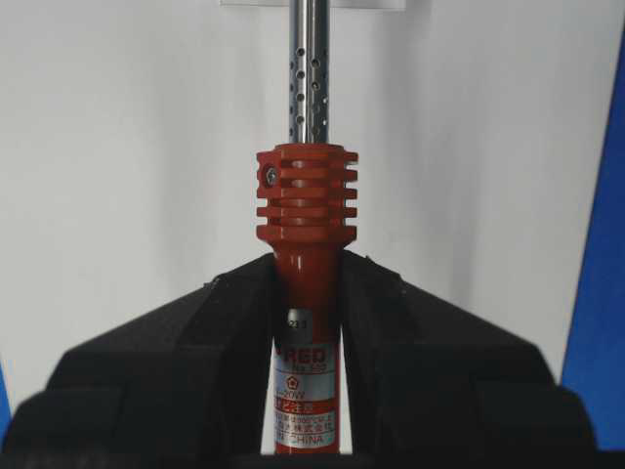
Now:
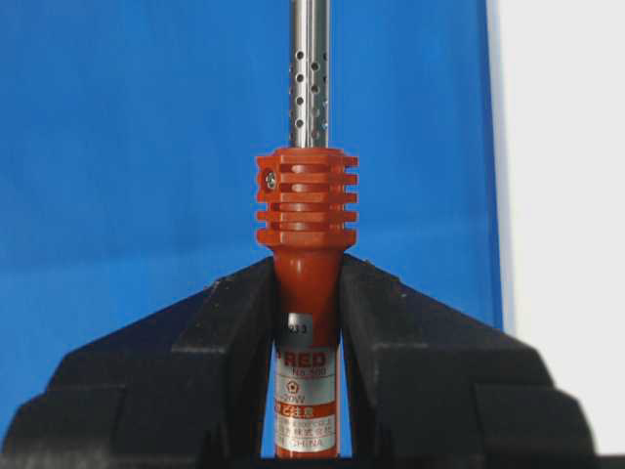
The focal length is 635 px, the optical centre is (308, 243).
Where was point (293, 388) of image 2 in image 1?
moved
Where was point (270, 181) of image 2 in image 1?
moved
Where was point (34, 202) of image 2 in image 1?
out of view
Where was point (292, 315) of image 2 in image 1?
moved
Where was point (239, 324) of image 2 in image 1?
on the gripper
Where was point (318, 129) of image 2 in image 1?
moved
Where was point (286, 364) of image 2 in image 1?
moved
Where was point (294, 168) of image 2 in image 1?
moved
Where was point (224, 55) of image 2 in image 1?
out of view
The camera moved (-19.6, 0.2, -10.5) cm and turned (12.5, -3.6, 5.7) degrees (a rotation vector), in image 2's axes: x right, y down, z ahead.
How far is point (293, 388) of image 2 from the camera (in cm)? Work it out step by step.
In image 1: it moved, so can't triangulate
Depth by eye: about 14.9 cm
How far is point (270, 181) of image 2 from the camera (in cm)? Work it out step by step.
In image 1: it moved, so can't triangulate
Depth by eye: about 15.4 cm
